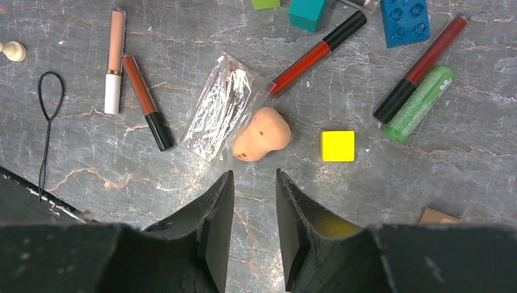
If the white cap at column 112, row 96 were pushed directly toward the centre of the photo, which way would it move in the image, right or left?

right

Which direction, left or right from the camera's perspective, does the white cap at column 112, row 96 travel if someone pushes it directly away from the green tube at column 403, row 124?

left

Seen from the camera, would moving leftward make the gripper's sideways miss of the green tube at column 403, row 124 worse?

yes

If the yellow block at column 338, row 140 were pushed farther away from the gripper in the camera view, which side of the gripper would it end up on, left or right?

right

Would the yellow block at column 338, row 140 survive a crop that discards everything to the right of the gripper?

no

